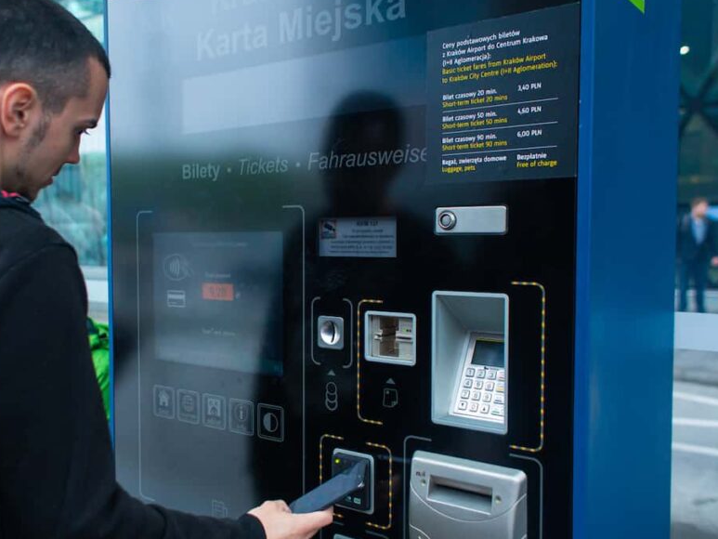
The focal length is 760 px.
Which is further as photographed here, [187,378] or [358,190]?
[187,378]

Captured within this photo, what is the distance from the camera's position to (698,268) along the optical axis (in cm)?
939

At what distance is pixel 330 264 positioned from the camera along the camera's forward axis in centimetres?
167

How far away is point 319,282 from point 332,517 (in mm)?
515

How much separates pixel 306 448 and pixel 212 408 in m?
0.33

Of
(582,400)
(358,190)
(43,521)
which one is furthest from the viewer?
(358,190)

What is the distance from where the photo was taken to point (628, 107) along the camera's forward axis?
147cm

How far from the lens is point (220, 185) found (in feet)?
6.16

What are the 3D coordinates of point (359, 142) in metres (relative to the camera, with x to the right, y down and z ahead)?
(0.00, -0.27, 1.61)

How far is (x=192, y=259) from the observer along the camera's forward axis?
1951 millimetres

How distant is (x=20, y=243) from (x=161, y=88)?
3.67 ft

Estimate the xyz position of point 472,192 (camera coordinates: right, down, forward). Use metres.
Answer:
(0.21, -0.15, 1.46)

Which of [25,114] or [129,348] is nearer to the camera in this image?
[25,114]

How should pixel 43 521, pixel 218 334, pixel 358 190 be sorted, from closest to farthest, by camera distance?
pixel 43 521
pixel 358 190
pixel 218 334

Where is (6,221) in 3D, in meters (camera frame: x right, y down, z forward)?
(-0.47, -0.06, 0.98)

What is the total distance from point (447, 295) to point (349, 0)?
2.21 feet

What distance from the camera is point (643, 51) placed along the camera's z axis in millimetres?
1546

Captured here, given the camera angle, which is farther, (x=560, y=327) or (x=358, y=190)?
(x=358, y=190)

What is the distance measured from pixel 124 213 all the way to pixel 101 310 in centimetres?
729

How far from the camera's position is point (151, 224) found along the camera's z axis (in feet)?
6.61

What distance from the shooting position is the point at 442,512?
149cm

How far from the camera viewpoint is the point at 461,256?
1.47 metres

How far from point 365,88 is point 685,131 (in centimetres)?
1074
